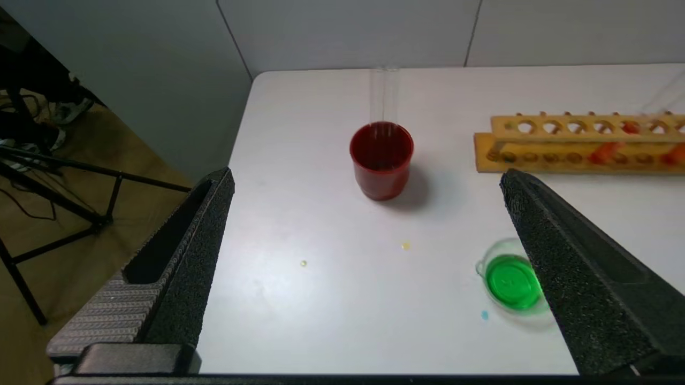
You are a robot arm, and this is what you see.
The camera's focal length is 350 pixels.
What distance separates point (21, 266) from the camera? Somewhere near 56.7 inches.
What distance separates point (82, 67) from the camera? Somewhere near 28.4 inches.
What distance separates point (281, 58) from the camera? Somewhere near 25.3 inches.
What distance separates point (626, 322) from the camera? Somewhere near 2.6 inches.
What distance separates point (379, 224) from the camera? Somewhere near 19.3 inches.
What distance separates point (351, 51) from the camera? Somewhere near 24.2 inches.
